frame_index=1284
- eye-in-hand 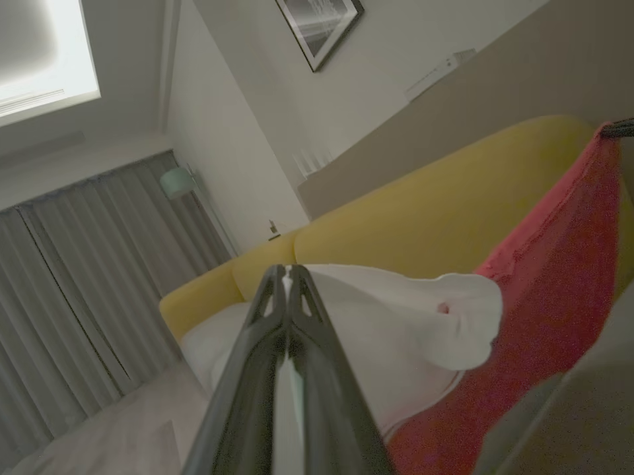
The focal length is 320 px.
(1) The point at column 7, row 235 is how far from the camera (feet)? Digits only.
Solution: 8.6
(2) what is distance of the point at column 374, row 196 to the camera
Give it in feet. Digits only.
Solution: 3.6
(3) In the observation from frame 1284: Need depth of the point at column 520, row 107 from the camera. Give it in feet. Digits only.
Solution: 2.9
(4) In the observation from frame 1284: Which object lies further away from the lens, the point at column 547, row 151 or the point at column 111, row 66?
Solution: point at column 111, row 66
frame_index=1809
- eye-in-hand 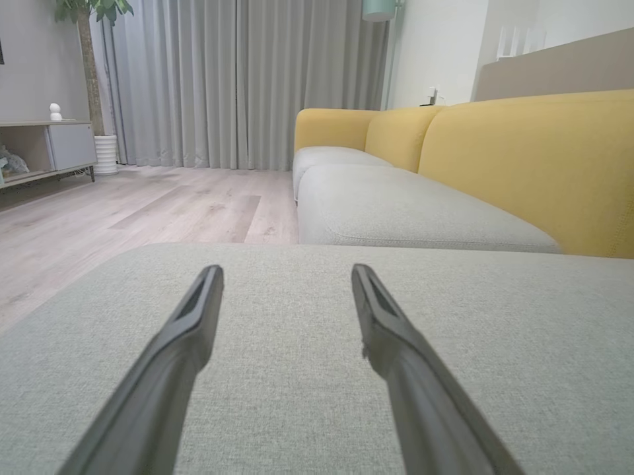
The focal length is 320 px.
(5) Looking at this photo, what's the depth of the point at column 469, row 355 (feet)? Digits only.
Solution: 0.9
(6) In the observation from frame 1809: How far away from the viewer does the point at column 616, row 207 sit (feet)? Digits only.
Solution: 2.3
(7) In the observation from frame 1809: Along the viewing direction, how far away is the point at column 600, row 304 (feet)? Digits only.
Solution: 1.2
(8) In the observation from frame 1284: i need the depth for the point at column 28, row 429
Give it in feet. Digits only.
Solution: 8.0
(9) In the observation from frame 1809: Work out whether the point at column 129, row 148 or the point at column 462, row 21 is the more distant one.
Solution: point at column 129, row 148
